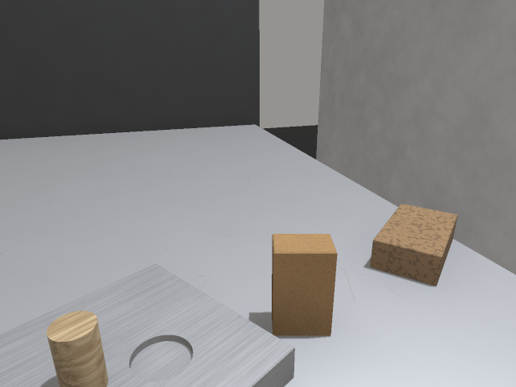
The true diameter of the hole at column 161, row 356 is 33 millimeters.
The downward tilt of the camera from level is 20°.
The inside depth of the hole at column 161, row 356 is 4 millimeters.
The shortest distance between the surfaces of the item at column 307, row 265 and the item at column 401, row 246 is 77 millimeters.
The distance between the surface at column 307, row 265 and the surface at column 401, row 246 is 116 millimeters.
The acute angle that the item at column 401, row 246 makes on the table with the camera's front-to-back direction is 33°.
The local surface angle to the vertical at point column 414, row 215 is 90°.
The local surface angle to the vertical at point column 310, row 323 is 0°.
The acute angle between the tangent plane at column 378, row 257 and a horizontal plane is 90°.
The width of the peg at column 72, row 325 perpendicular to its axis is 21 millimeters.
